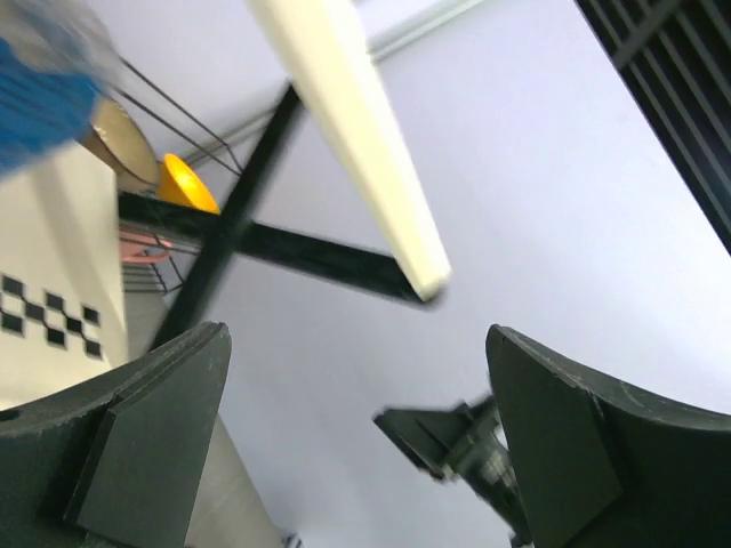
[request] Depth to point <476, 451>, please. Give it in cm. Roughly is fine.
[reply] 45 cm
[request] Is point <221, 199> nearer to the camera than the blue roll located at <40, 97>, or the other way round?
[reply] the blue roll located at <40, 97>
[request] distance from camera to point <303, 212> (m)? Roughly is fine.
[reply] 0.83 m
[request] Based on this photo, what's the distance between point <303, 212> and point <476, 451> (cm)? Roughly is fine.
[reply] 53 cm
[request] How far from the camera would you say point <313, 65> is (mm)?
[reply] 117 mm
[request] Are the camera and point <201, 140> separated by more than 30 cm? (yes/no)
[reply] yes
